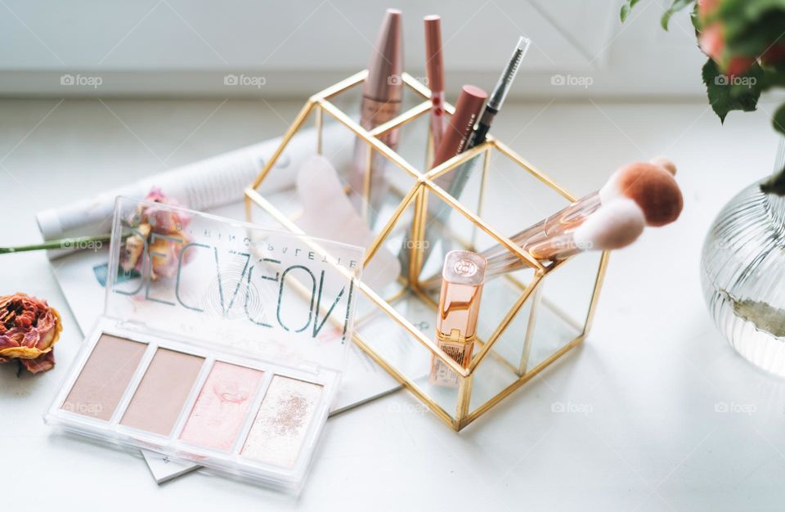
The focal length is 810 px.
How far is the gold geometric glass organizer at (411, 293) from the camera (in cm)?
66.4
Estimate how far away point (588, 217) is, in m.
0.459
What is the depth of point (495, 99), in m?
0.605
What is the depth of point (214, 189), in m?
0.740
